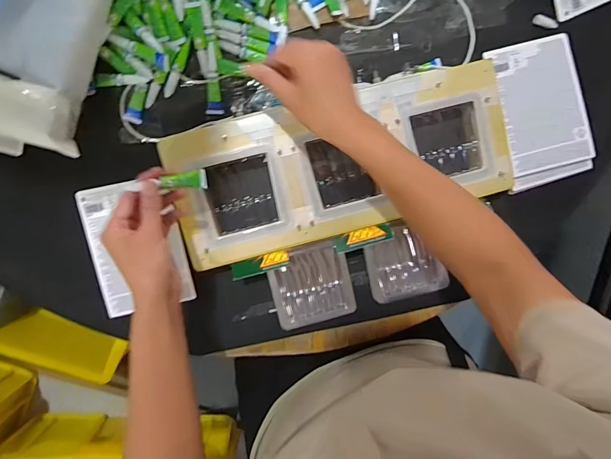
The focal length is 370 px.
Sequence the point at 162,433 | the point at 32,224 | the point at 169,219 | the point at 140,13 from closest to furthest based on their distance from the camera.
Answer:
the point at 162,433 < the point at 169,219 < the point at 140,13 < the point at 32,224

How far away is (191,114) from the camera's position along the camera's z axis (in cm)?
48.3

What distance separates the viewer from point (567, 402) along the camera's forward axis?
0.757ft

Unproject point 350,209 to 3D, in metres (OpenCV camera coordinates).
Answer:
(0.057, -0.026, 0.480)

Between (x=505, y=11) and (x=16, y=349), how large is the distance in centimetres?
98.0

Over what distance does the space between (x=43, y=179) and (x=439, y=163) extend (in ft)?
1.684

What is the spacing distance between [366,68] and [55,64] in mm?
360

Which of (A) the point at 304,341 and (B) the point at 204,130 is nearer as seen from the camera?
(B) the point at 204,130

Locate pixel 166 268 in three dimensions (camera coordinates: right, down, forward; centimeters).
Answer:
(-14.0, 3.8, 37.8)

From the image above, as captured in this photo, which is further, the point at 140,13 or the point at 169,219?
the point at 140,13

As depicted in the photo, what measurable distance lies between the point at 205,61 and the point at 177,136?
0.099 meters

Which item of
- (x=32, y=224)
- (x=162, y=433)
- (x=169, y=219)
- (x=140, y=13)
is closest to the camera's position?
(x=162, y=433)

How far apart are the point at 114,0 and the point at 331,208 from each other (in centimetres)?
34.8

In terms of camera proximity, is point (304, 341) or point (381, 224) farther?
point (304, 341)

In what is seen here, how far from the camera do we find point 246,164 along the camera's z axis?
18.50 inches

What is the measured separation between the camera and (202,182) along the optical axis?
0.415 metres

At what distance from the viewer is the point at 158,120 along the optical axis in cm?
48.1

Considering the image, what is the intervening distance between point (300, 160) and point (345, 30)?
0.608ft

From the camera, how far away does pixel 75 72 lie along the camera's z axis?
40.7 cm

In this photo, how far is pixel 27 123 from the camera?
0.428 m

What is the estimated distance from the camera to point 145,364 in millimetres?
358

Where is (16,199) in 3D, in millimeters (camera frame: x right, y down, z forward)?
(-371, -39, 484)

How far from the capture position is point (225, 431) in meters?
0.681
